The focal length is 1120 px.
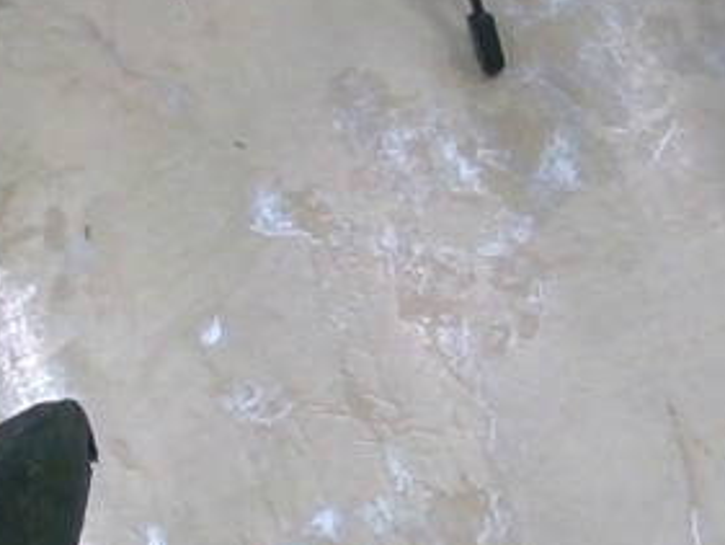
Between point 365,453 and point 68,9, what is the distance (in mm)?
220

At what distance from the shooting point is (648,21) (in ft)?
1.346

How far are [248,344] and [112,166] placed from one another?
0.091 metres

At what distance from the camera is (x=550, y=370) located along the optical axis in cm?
35.9

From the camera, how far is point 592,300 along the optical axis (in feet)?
1.204

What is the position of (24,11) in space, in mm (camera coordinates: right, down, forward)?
(-134, -103, 453)

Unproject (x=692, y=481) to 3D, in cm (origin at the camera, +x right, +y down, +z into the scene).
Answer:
(10.1, 6.4, 33.7)

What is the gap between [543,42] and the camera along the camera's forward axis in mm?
413

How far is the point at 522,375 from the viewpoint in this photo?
0.359 meters

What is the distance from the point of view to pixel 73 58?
43.9cm

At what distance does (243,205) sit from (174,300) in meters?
0.042

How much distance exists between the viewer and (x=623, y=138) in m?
0.391

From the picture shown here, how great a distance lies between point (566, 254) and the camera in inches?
14.77

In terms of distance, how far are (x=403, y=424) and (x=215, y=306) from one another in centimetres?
7.8

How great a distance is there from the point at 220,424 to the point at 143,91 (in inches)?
5.39

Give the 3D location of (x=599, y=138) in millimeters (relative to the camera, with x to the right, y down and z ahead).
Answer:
(84, -47, 392)

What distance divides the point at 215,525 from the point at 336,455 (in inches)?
1.71

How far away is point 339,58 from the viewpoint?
0.422 meters
